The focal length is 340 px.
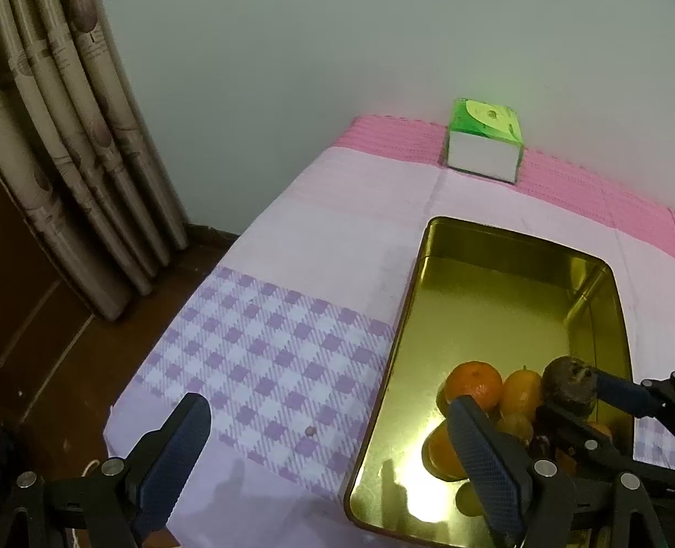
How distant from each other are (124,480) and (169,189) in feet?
3.490

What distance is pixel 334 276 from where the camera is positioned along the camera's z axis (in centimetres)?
29.6

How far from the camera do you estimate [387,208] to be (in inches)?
13.96

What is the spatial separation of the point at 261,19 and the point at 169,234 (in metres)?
0.768

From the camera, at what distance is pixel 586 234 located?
0.318 m

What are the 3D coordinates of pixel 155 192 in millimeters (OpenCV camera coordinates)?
(-545, -260, 893)

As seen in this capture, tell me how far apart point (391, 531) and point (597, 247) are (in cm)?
36.2

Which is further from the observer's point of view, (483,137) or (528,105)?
(528,105)

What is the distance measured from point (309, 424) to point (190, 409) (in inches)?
5.46

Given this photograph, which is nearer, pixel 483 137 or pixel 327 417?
pixel 327 417

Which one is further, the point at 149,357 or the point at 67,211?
the point at 67,211

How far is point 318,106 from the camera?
1.867 ft

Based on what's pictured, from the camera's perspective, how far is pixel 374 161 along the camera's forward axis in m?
0.425

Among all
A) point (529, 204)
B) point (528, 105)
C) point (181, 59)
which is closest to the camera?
point (529, 204)

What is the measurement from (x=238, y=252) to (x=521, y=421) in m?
0.287

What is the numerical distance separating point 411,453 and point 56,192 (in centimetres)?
94.2

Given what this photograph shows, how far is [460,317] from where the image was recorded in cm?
25.7

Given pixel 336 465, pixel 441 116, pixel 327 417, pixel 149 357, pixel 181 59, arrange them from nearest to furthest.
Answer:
pixel 336 465, pixel 327 417, pixel 149 357, pixel 441 116, pixel 181 59

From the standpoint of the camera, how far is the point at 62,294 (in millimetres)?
830

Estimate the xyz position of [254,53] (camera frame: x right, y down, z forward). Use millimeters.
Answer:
(-150, -421, 522)

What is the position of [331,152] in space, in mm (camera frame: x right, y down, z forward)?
(-7, -171, 450)

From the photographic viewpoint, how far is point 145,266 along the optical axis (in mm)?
950

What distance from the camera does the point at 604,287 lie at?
225 mm
